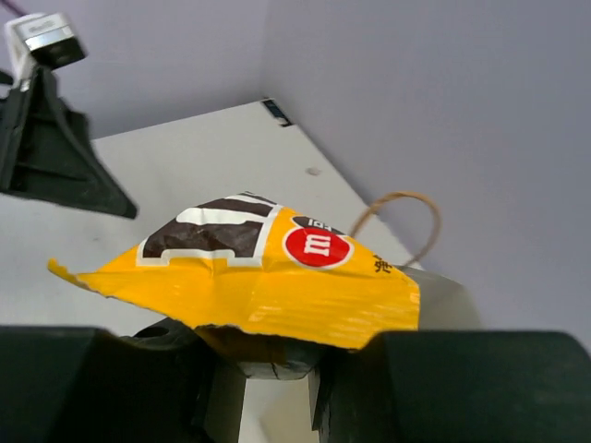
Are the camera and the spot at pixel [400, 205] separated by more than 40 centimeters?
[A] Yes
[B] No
A
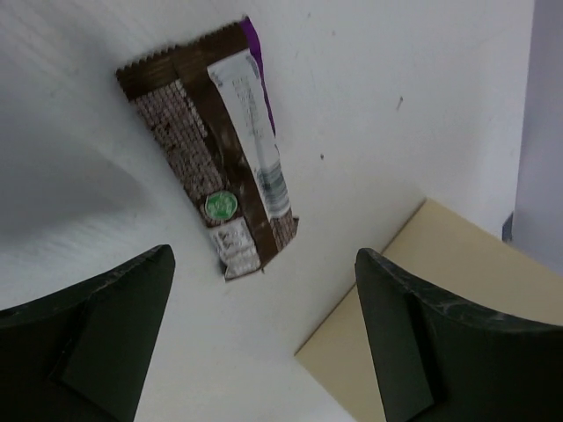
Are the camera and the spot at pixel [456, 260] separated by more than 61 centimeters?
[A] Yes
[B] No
B
